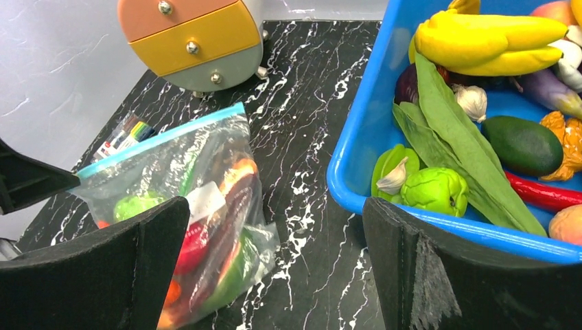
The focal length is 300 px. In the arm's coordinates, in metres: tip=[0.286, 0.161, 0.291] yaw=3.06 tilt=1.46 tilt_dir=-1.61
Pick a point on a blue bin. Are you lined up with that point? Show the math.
Blue bin: at (370, 135)
Where the gripper would land if lowered straight down: (359, 293)
Gap right in the image ≈ 0.052 m
Gap up in the image ≈ 0.166 m
Image right, in the arm's axes = (cos(yaw), sin(yaw)) = (cos(3.06), sin(3.06)) = (-0.997, 0.082)
Image up, in the arm's axes = (-sin(yaw), cos(yaw)) = (-0.082, -0.997)
Move = gap right × image right + gap up × image up = 0.052 × (-0.997, 0.082) + 0.166 × (-0.082, -0.997) = (-0.065, -0.161) m
New position = tip + move = (0.286, 0.161) + (-0.065, -0.161) = (0.221, 0.000) m
Length of the move = √((-0.065)² + (-0.161)²) = 0.174 m
Lined up (within 0.02 m)? 0.174 ≥ 0.02, so no
